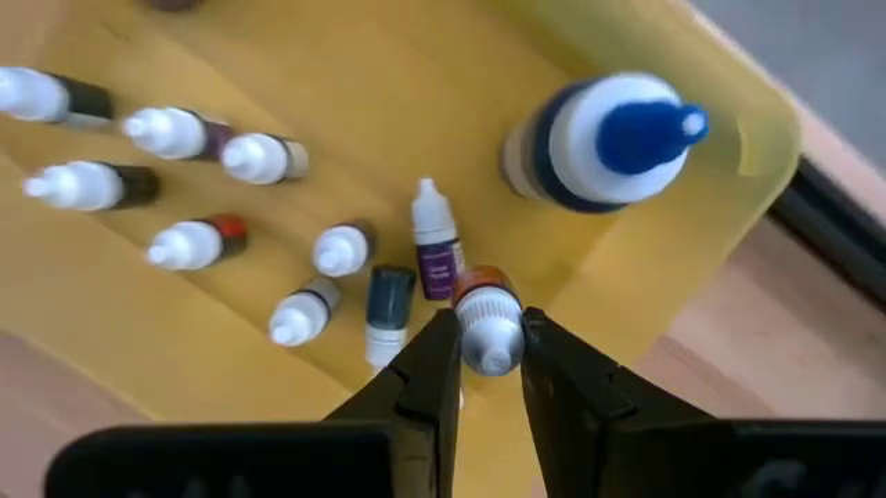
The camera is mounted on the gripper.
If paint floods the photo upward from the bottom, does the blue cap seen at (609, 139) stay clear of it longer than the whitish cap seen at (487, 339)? yes
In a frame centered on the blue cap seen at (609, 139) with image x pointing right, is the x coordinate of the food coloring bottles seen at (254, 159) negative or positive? negative
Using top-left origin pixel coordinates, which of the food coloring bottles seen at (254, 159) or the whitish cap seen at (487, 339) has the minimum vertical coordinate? the food coloring bottles
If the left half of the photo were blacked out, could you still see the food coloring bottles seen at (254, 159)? no
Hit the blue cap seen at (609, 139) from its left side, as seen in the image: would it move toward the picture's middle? no
